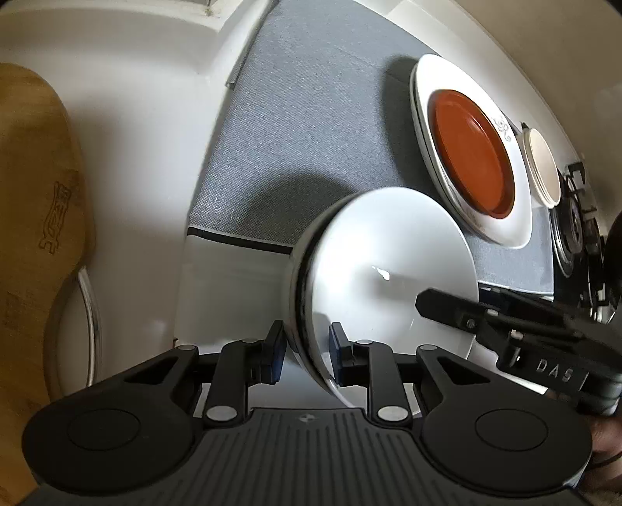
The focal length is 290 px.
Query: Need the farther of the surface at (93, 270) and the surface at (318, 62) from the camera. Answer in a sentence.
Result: Looking at the surface at (93, 270) and the surface at (318, 62), the one further back is the surface at (318, 62).
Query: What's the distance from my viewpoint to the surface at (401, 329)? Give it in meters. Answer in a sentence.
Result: From the lens, the surface at (401, 329) is about 0.191 m away.
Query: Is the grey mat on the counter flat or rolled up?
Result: Flat
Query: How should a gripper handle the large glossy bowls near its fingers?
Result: Grip them gently by the rim and keep them steady so they don't slip or chip.
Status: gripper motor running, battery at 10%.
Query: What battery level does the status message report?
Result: The battery level is 10%.
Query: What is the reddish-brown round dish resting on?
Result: A white plate
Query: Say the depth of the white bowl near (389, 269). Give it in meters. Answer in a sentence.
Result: In camera coordinates, the white bowl near (389, 269) has a depth of 0.189 m.
